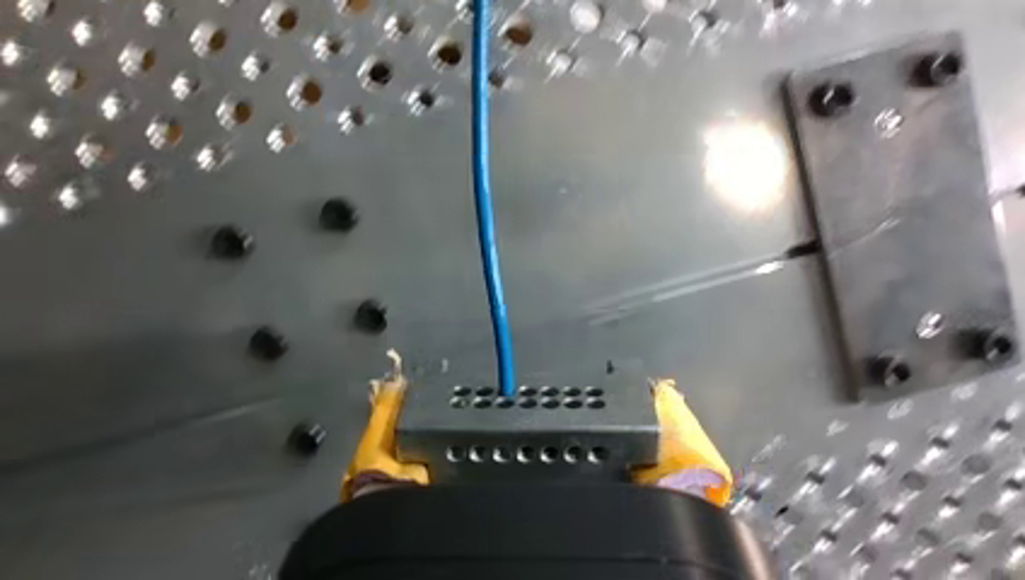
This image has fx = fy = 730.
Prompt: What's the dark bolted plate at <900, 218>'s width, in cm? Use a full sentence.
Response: Side to side, the width of the dark bolted plate at <900, 218> is about 4.9 cm.

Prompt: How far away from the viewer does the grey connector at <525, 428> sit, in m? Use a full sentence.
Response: The z-distance from the camera to the grey connector at <525, 428> is 0.108 m.

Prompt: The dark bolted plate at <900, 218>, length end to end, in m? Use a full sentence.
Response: The true length of the dark bolted plate at <900, 218>, not its pixel size, is 0.098 m.

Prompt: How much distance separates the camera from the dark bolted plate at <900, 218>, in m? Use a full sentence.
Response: The dark bolted plate at <900, 218> sits 0.207 m from the camera.

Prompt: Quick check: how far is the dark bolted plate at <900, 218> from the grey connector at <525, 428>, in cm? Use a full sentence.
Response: A string stretched from the dark bolted plate at <900, 218> to the grey connector at <525, 428> would measure 15.2 cm.

